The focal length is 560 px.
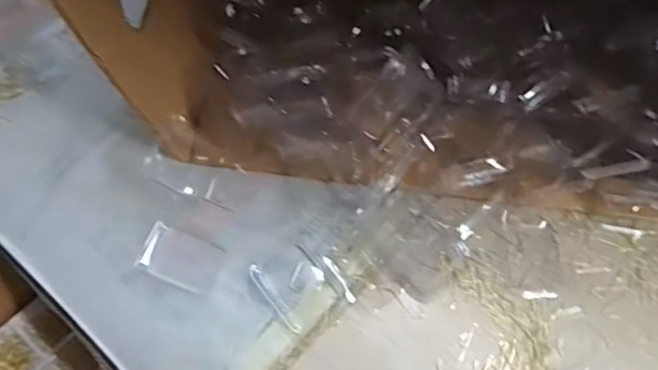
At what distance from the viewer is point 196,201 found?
57.2cm

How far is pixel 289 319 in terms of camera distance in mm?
524

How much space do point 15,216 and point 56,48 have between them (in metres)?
0.241

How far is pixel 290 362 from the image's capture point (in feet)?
1.673

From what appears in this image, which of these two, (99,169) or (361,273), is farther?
(99,169)

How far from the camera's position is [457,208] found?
568mm

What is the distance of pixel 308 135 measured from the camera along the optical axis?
0.527 metres

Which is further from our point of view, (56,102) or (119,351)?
(56,102)

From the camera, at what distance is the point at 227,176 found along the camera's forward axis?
584 mm

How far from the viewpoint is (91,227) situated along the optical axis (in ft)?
1.872

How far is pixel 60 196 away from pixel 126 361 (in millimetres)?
189

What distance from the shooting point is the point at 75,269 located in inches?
21.85

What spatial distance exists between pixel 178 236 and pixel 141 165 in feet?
0.307

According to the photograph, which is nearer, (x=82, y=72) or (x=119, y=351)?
(x=119, y=351)

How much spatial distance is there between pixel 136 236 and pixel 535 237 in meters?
0.398

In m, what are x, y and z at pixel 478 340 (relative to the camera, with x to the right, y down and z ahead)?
(0.135, 0.141, 0.506)

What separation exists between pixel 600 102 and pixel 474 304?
0.214 metres

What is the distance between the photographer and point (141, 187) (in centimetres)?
58.2

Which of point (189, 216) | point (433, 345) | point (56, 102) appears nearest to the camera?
point (433, 345)

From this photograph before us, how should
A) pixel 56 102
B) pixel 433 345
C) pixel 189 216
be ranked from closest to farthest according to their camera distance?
pixel 433 345, pixel 189 216, pixel 56 102

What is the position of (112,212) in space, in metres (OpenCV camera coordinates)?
(-0.223, 0.028, 0.578)

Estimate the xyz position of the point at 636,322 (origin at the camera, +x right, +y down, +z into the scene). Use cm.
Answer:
(27.8, 12.4, 50.8)

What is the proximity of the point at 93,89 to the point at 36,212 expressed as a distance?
0.149 m
